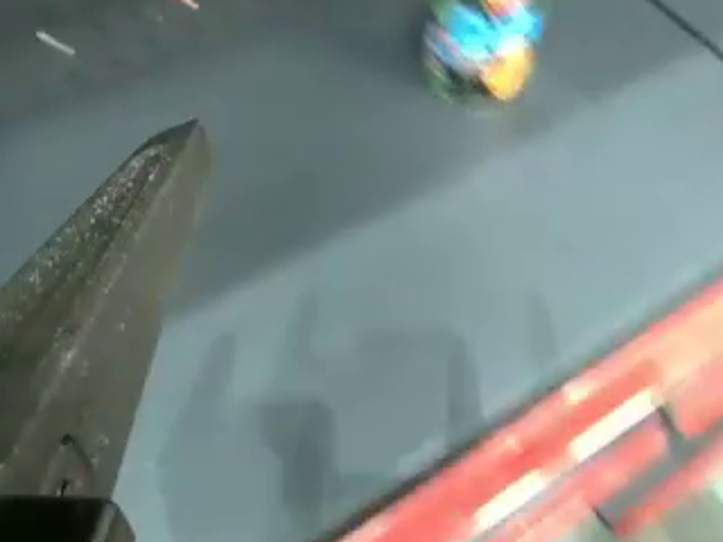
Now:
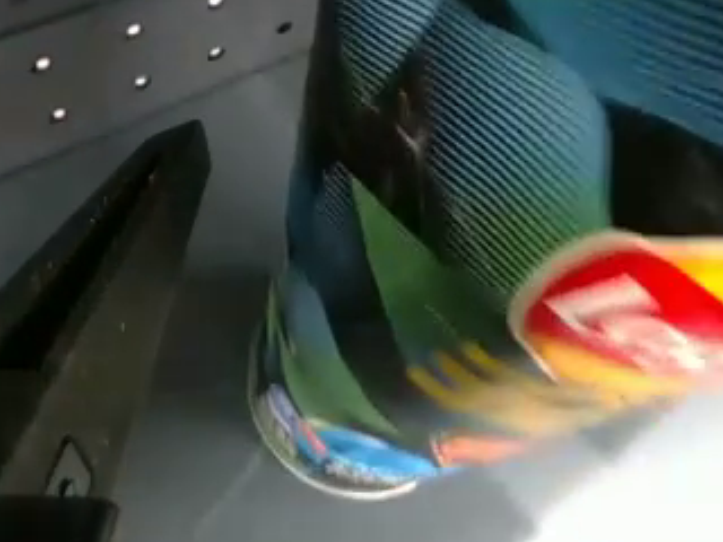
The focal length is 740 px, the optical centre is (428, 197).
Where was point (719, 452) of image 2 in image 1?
[652, 100]
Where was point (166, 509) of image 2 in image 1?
[386, 103]
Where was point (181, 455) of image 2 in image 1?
[391, 87]
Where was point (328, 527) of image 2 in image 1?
[454, 112]
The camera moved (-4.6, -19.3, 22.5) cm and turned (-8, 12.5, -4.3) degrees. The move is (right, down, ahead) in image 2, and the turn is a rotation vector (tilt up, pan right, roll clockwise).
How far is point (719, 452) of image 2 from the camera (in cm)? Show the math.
Match in image 1: (652, 100)
Lens distortion: small
With the camera's turn undone = (652, 100) rotated by (8, -12.5, 4.3) degrees = (498, 9)
Shift in y = 9 - 452 = -443 px
Pixels from centre = 9 - 197 = -188 px
Depth = (focal length * move down - pixels from centre * move ahead) / shift = (740 * (-19.3) - (-188) * 22.5) / (-443) = (-14282 - (-4230)) / (-443) = -10052 / (-443) = 22.7 cm
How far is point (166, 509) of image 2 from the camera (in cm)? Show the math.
Match in image 1: (386, 103)
Lens distortion: small
With the camera's turn undone = (386, 103) rotated by (8, -12.5, 4.3) degrees = (227, -20)
Shift in y = -20 - 509 = -529 px
Pixels from centre = -20 - 197 = -217 px
Depth = (focal length * move down - pixels from centre * move ahead) / shift = (740 * (-19.3) - (-217) * 22.5) / (-529) = (-14282 - (-4882.5)) / (-529) = -9399.5 / (-529) = 17.8 cm
